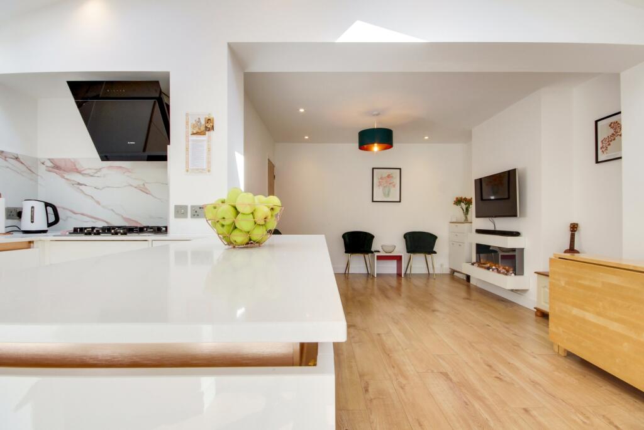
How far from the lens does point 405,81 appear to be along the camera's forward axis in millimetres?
3039

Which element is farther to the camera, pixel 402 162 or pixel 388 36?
pixel 402 162

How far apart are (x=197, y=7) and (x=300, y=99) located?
1495mm

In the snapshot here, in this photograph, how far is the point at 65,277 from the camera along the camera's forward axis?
505 mm

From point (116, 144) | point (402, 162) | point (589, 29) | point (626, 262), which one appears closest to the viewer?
point (626, 262)

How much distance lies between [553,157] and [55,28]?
470 cm

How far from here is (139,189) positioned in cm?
294

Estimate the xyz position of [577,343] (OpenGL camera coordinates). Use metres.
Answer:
(1.74, -0.87, -2.02)

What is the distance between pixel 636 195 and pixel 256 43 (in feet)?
10.3

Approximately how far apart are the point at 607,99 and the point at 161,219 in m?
4.52

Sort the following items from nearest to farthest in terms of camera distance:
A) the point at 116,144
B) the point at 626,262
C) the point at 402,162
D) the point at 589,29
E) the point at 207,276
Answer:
the point at 207,276, the point at 626,262, the point at 589,29, the point at 116,144, the point at 402,162

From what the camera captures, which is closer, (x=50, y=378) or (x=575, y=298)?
(x=50, y=378)

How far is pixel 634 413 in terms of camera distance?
5.09 ft

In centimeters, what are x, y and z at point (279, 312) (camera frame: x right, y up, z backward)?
(-5, -11, -33)

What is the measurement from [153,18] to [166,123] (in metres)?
0.77

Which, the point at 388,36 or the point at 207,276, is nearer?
the point at 207,276

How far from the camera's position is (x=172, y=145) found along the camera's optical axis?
2.25 meters

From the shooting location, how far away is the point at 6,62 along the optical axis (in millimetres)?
2285

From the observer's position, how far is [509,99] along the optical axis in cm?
353

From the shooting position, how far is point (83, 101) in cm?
241

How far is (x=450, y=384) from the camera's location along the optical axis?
5.90ft

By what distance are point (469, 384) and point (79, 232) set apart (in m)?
3.17

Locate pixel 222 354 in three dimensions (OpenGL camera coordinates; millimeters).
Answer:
(-122, -172, -365)
